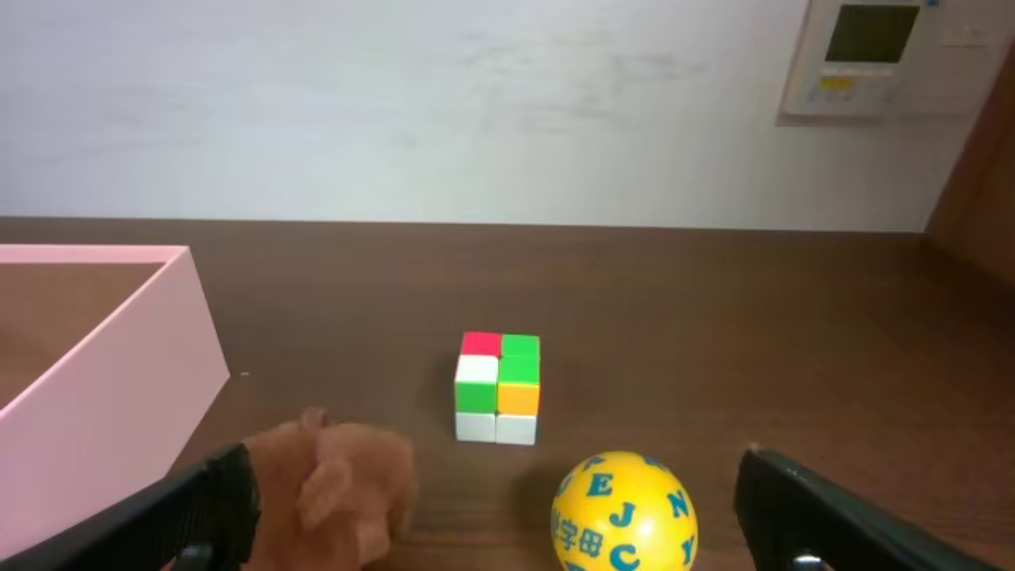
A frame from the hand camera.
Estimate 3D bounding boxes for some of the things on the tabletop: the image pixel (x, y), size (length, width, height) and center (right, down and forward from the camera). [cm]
colorful puzzle cube: [497, 376], [4.8, 4.2, 5.1], [-0.5, 6.7, 32.2] cm

